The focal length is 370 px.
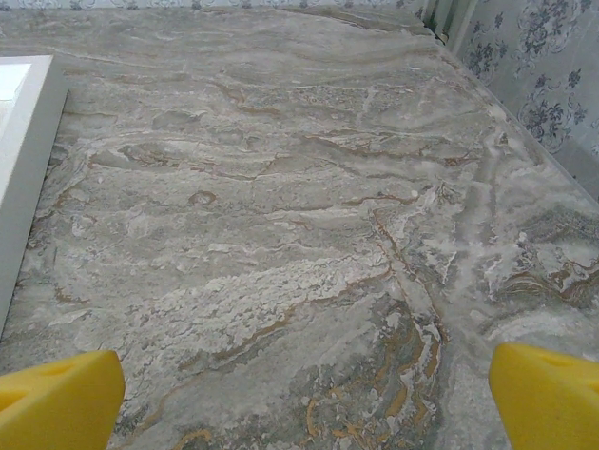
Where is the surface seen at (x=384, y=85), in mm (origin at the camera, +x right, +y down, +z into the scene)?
(69, -114, 301)

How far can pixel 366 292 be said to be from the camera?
0.581ft

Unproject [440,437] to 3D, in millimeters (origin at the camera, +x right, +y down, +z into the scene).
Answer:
(54, 80, 139)

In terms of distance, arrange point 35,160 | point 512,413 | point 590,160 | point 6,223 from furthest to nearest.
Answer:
point 590,160 > point 35,160 > point 6,223 > point 512,413

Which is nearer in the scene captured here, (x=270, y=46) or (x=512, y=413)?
(x=512, y=413)

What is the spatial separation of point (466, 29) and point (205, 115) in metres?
0.342

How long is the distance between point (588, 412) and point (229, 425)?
4.50 inches

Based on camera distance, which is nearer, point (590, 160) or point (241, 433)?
point (241, 433)

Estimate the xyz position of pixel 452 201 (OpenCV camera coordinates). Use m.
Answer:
(0.091, -0.014, 0.220)

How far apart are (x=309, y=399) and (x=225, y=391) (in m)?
0.033

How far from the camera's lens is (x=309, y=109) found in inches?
10.68

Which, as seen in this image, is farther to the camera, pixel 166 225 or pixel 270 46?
pixel 270 46

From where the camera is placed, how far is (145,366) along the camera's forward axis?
0.149 meters

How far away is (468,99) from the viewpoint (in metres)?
0.295

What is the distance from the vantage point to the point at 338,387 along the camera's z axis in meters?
0.148

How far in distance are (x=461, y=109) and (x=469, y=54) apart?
19.1 cm

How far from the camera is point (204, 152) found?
0.234m

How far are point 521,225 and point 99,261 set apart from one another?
0.227 metres

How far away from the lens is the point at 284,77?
0.299 meters

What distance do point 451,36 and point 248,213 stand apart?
0.380 metres

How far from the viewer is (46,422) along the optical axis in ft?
0.224

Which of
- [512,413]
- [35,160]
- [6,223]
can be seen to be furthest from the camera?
[35,160]

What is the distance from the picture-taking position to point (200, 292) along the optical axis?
0.172 m
